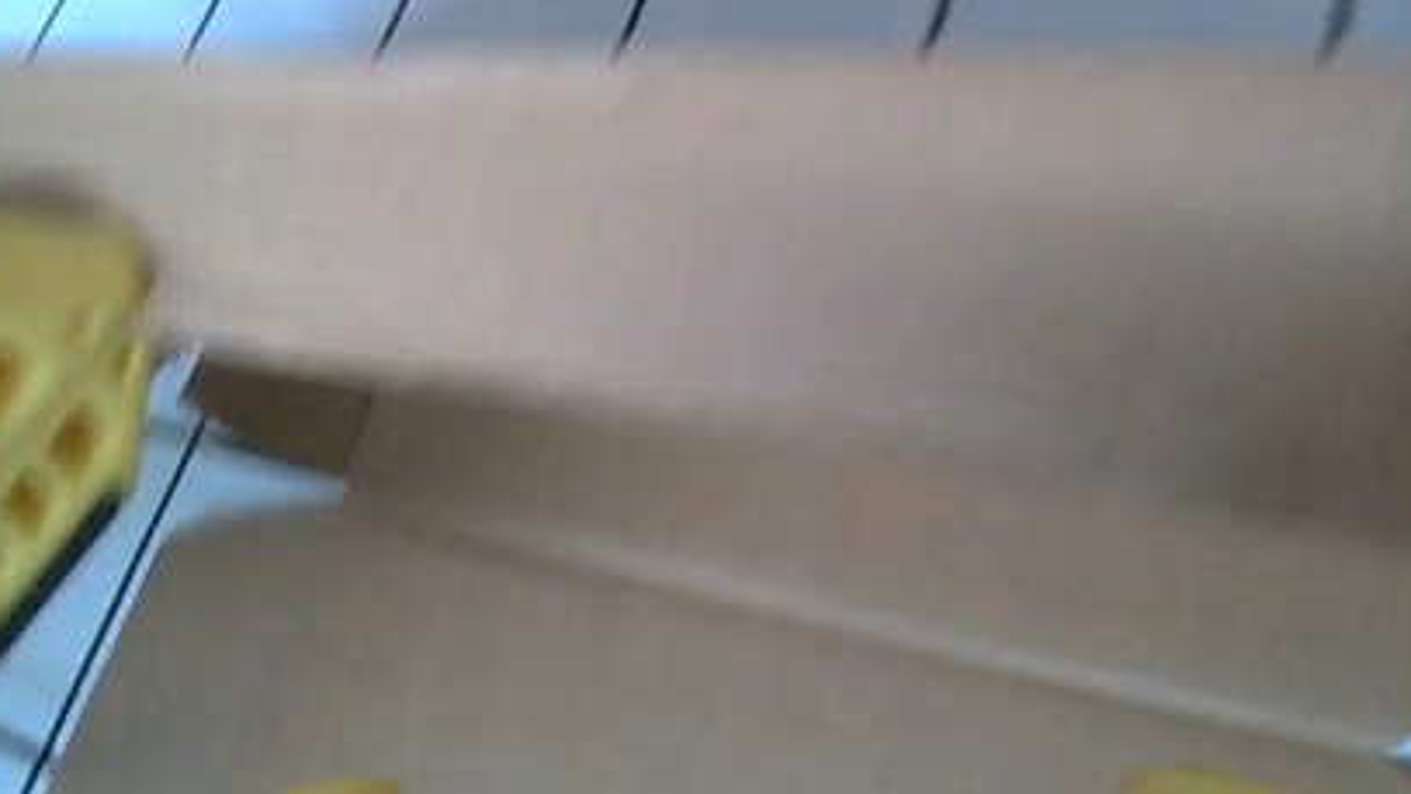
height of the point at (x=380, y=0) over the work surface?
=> Its height is 0 millimeters.
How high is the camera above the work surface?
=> It's 281 millimeters up.
